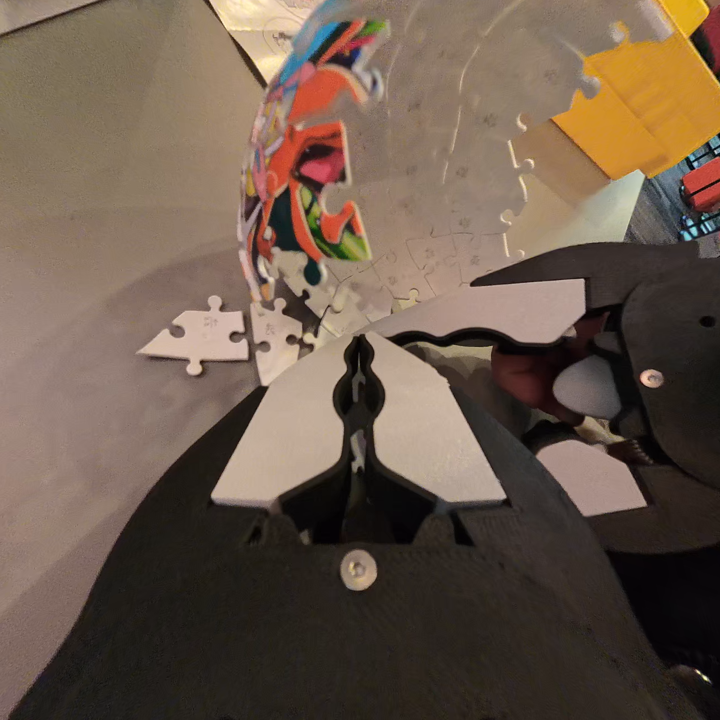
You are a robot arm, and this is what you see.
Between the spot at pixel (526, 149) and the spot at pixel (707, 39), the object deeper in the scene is the spot at pixel (707, 39).
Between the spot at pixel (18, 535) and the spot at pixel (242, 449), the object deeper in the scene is the spot at pixel (18, 535).
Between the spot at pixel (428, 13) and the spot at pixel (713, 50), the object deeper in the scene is the spot at pixel (713, 50).
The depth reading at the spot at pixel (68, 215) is 12 cm.
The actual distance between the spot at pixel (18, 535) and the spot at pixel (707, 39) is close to 256 cm.
